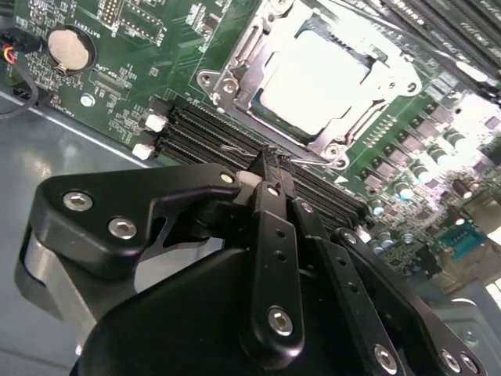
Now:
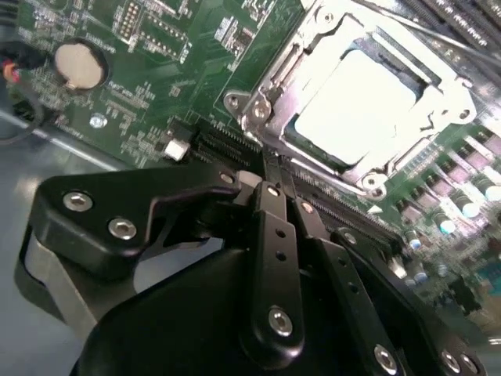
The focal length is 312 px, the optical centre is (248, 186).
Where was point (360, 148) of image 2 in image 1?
[321, 119]
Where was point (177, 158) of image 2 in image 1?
[156, 131]
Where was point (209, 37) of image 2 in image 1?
[181, 22]
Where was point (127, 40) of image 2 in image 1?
[110, 26]
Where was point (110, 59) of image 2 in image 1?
[96, 44]
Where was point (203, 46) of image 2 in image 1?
[176, 30]
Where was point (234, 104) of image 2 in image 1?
[206, 82]
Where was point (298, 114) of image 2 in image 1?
[262, 89]
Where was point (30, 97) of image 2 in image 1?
[27, 78]
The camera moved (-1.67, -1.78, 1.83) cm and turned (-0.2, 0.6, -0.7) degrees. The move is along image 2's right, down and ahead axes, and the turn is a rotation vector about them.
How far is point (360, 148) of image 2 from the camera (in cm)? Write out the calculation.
In image 1: (321, 119)
Lens distortion: small
Corrected for the turn = (321, 119) rotated by (0.2, -0.6, 0.7) degrees = (318, 119)
Shift in x = 318 − 360 = -42 px
Pixels from centre = 318 − 248 = 70 px
Depth = (focal length × move right − pixels from centre × move ahead) ÷ shift = (312 × (-1.67) − 70 × 1.83) ÷ (-42) = (-521.04 − 128.1) ÷ (-42) = -649.14 ÷ (-42) = 15.5 cm
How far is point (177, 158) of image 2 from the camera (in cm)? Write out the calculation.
In image 1: (156, 131)
Lens distortion: small
Corrected for the turn = (156, 131) rotated by (0.2, -0.6, 0.7) degrees = (153, 129)
Shift in y = 129 − 158 = -29 px
Pixels from centre = 129 − 186 = -57 px
Depth = (focal length × move down − pixels from centre × move ahead) ÷ shift = (312 × (-1.78) − (-57) × 1.83) ÷ (-29) = (-555.36 − (-104.31)) ÷ (-29) = -451.05 ÷ (-29) = 15.6 cm
